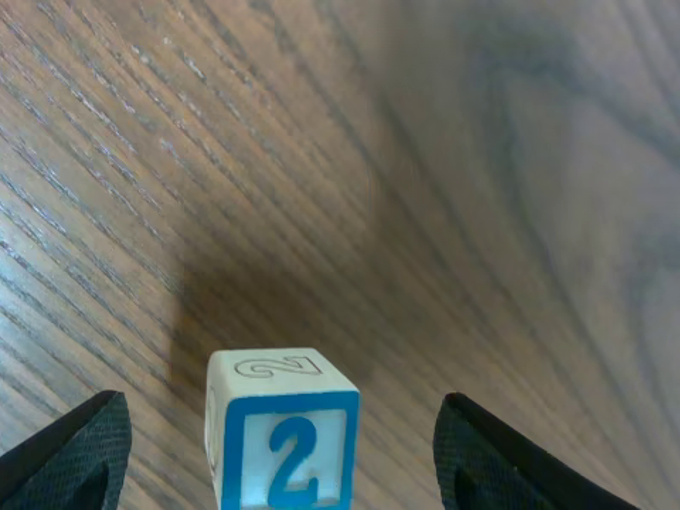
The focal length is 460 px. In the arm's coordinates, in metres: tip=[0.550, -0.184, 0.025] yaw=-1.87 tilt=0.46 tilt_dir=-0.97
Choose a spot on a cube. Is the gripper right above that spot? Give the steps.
Cube: at (282, 401)
Going straight down, the gripper lands at: (273, 418)
Gap right in the image ≈ 0.002 m
Gap up in the image ≈ 0.003 m
Image right, in the arm's axes = (cos(yaw), sin(yaw)) = (cos(-1.87), sin(-1.87)) = (-0.295, -0.956)
Image up, in the arm's axes = (-sin(yaw), cos(yaw)) = (0.956, -0.295)
Move = gap right * image right + gap up * image up = 0.002 * (-0.295, -0.956) + 0.003 * (0.956, -0.295) = (0.002, -0.003) m
Target = tip + move = (0.550, -0.184) + (0.002, -0.003) = (0.552, -0.187) m
Length of the move = sqrt(0.002^2 + (-0.003)^2) = 0.004 m
Lined up (within 0.02 m)? 0.004 < 0.02, so yes
